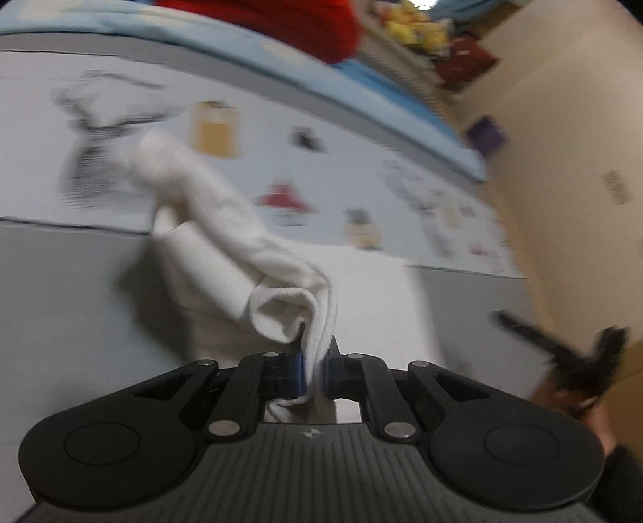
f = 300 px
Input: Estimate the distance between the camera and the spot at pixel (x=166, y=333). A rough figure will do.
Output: approximately 22 centimeters
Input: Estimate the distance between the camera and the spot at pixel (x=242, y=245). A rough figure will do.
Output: approximately 15 centimeters
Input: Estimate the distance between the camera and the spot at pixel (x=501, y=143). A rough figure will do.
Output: approximately 133 centimeters
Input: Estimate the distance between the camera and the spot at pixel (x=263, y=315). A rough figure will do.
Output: approximately 16 centimeters
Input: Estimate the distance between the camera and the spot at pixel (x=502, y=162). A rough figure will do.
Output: approximately 136 centimeters
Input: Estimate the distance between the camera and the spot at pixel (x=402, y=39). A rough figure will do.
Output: approximately 106 centimeters
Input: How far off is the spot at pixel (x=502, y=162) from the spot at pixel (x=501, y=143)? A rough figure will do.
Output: approximately 11 centimeters
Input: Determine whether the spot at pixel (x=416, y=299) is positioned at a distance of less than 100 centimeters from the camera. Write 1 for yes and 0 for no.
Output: 1
